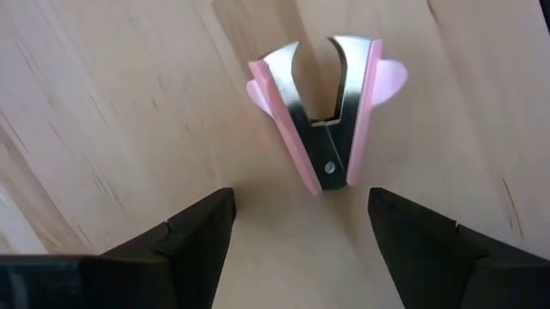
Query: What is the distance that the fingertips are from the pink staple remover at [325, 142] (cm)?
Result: I'd put it at 3.0 cm.
